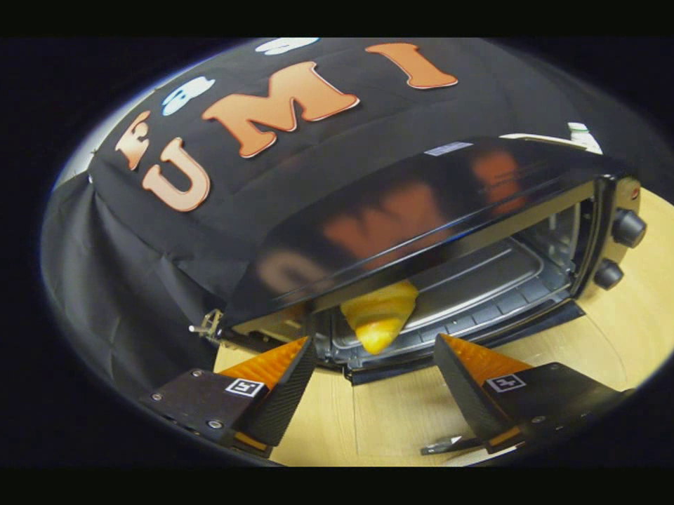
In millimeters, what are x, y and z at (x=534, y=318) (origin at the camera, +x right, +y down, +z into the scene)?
(209, 81, 167)

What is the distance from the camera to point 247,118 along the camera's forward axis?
47.8 centimetres

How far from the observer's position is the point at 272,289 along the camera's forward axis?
0.616 feet

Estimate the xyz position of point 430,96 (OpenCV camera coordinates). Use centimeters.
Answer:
(21.3, -46.6, 41.4)

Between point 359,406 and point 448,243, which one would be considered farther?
point 359,406

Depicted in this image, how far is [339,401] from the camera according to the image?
252mm

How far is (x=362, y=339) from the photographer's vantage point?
0.737 ft

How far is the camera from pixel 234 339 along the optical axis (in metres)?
0.182

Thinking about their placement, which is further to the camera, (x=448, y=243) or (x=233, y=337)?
(x=233, y=337)

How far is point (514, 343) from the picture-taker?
0.178m

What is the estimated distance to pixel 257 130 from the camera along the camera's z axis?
20.01 inches

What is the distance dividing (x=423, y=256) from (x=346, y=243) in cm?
7.0

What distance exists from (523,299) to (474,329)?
2.67 inches

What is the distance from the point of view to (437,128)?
0.478 metres

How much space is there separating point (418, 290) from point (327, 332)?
0.134 meters

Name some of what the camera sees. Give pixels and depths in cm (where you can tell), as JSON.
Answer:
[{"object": "dark cloth wall", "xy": [129, 238]}, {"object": "metal tray", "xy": [480, 280], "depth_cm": 22.8}, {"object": "wooden table", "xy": [649, 330]}, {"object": "food", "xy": [378, 315], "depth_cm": 23.1}, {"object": "oven door", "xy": [406, 220]}, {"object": "toaster oven", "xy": [452, 231], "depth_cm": 11.6}]

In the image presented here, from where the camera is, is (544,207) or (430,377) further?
(430,377)

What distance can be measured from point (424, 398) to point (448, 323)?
10.7 cm
